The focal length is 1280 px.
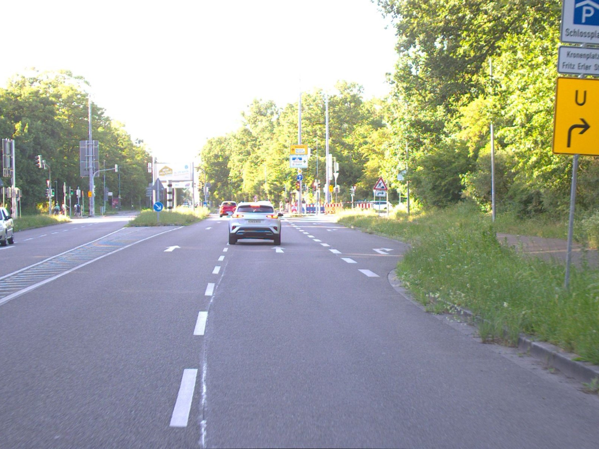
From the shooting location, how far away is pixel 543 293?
14069 mm

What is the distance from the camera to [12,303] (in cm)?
1835

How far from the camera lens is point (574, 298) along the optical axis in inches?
517

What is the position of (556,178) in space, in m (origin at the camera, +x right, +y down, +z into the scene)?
(9.29, -1.66, 46.36)

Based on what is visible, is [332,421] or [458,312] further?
[458,312]

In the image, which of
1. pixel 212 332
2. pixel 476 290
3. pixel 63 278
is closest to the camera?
pixel 212 332

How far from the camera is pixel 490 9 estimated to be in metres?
36.4

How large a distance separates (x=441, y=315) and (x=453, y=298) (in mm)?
757

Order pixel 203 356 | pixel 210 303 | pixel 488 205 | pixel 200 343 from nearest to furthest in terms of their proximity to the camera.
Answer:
pixel 203 356 < pixel 200 343 < pixel 210 303 < pixel 488 205

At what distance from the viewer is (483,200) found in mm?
69605

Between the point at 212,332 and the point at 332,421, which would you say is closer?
the point at 332,421

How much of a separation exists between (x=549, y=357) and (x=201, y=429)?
17.2 feet

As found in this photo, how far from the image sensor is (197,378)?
10836 mm

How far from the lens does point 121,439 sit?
803cm

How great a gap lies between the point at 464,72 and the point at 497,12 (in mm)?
2100

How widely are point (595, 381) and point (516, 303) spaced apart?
3536mm

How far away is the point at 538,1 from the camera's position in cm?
3192

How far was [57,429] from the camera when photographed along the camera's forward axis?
848 centimetres

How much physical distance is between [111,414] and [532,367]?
4.78m

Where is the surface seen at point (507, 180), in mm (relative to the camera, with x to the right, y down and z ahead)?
(9927, -2114, 61386)

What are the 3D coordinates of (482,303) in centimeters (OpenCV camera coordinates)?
(231, 99, 1621)

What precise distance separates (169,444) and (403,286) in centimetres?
1585

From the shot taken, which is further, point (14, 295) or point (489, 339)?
point (14, 295)
